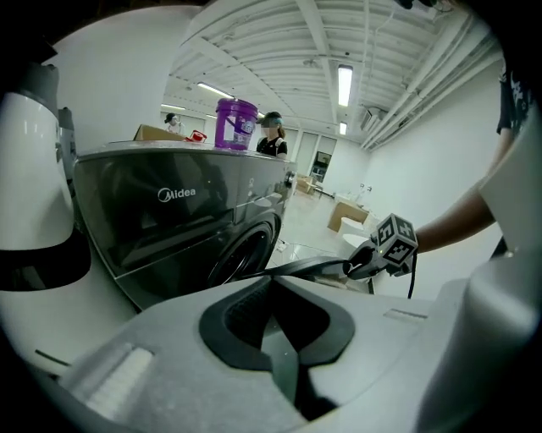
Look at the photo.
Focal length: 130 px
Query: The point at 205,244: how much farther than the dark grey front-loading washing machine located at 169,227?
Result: 6.6 cm
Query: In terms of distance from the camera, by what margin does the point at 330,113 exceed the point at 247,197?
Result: 262.5 cm
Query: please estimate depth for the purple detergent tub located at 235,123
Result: 37.7 cm
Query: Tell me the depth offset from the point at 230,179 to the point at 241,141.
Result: 23.6 cm
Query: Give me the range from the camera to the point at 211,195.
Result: 17.2 cm
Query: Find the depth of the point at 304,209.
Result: 330.6 cm
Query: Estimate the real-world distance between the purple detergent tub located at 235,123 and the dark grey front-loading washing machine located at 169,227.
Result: 41.3 cm
